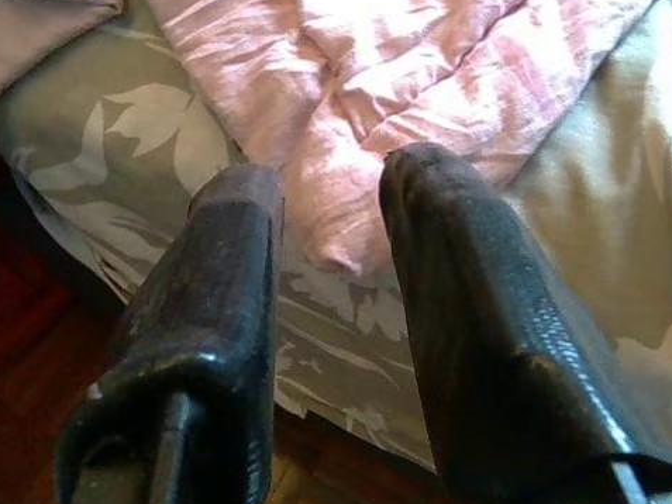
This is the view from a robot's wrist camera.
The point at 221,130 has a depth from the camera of 24.3 cm.
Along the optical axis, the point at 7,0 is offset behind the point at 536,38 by 3.9 cm.
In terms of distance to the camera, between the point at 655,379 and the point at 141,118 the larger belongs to the point at 141,118.
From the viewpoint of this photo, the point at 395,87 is 21.1 cm away.
